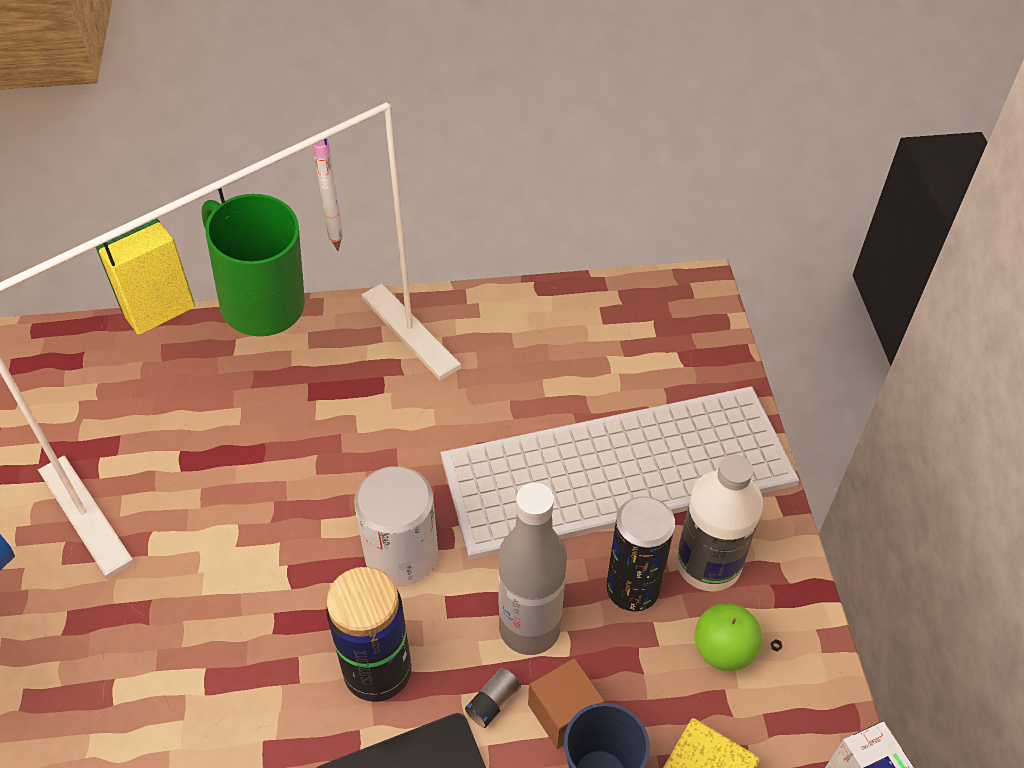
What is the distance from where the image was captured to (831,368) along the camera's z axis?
243.9 cm

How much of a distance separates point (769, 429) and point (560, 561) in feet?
1.192

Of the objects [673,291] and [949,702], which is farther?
[949,702]

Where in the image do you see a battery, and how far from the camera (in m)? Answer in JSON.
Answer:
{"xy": [493, 697], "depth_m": 1.012}

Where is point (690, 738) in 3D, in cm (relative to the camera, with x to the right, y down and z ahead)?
(15.7, 31.2, 98.1)

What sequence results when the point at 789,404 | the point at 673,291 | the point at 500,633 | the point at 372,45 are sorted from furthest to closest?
the point at 372,45
the point at 789,404
the point at 673,291
the point at 500,633

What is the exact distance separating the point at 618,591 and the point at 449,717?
0.198 metres

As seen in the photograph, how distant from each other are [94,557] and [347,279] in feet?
5.046

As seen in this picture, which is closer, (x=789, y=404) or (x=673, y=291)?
(x=673, y=291)

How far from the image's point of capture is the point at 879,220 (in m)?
2.429

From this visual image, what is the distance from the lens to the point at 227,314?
3.432 feet

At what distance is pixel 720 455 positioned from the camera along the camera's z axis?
46.79 inches

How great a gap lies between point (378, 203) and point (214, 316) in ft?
4.830

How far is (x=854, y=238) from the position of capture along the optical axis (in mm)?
2689

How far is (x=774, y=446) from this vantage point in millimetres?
1196

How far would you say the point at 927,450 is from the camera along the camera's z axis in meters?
1.537

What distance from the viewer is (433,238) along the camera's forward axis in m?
2.681

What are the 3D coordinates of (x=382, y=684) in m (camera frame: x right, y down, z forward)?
(-0.116, 0.270, 1.003)

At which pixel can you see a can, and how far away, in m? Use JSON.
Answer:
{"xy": [639, 553], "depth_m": 1.001}
